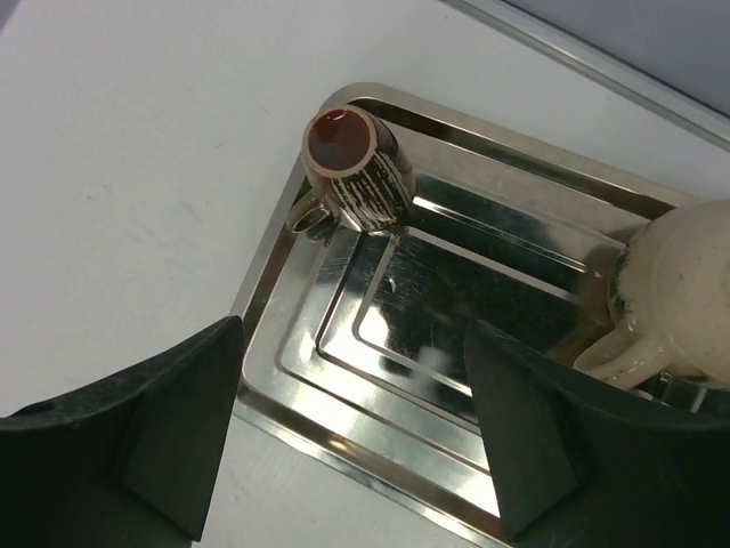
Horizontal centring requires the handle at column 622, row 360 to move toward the left.
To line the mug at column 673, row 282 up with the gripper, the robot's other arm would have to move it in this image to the left.
